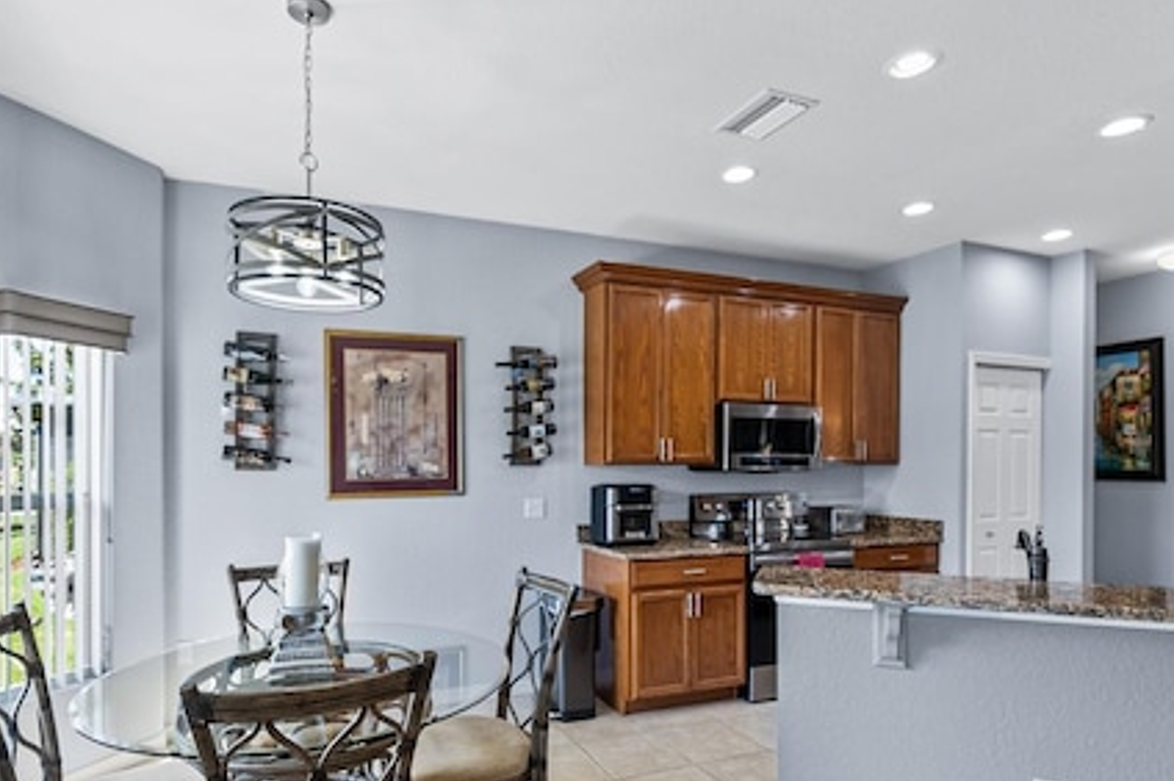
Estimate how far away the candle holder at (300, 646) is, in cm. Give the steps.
Edges: (319, 605), (319, 677)
Real size ≈ 23.1 cm
Apparent size = 677 - 605 = 72 px
Focal length ≈ 740 px
Distance from the camera = focal length * real size / apparent size = 740 * 23.1 / 72 = 237.4 cm
